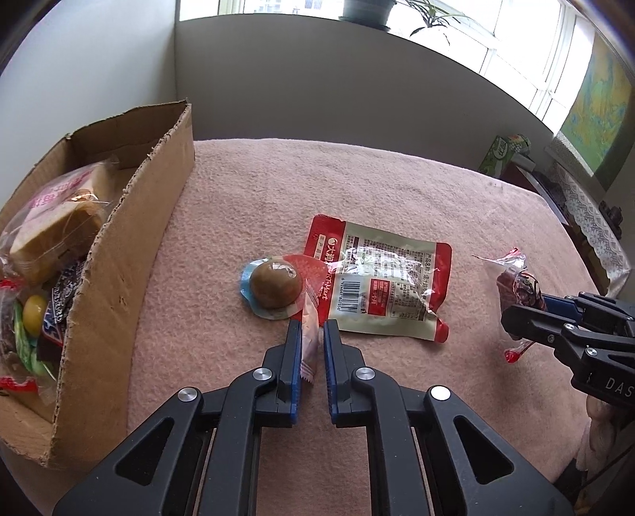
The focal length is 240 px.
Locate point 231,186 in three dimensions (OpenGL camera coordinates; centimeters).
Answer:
(-6.8, 6.5, -18.9)

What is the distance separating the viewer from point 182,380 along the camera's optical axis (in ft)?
0.324

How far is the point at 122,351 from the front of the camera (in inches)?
3.40

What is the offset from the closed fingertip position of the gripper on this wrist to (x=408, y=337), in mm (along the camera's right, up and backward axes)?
(57, -9, -2)

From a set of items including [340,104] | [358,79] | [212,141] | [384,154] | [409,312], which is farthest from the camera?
[340,104]

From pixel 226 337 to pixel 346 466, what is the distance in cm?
9.0

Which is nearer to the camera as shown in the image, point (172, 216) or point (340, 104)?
point (172, 216)

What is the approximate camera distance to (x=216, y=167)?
20.4 cm

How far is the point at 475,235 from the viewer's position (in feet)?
0.681

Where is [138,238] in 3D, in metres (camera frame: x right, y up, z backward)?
(-0.092, 0.014, -0.105)

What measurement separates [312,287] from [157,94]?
601 millimetres

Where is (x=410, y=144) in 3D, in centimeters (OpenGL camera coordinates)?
(33.2, 40.8, -71.5)

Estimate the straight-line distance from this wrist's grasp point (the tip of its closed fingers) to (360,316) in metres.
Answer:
0.027

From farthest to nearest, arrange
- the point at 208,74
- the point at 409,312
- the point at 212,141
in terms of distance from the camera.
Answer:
the point at 208,74
the point at 212,141
the point at 409,312

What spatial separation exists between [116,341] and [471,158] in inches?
43.04

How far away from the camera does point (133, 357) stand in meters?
0.098

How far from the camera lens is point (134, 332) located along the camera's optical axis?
10.3 cm

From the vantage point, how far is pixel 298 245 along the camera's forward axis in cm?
16.2

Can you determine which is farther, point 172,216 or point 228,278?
point 172,216

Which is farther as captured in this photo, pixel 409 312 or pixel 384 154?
pixel 384 154

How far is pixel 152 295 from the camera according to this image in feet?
0.403

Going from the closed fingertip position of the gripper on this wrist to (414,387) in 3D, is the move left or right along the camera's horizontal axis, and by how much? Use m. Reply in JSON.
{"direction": "right", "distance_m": 0.056}

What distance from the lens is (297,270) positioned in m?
0.141

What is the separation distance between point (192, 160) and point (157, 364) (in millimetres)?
176

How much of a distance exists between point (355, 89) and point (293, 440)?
750mm

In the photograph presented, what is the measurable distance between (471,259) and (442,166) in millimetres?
169

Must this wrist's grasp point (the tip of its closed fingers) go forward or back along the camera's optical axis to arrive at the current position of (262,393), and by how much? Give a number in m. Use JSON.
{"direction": "back", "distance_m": 0.057}
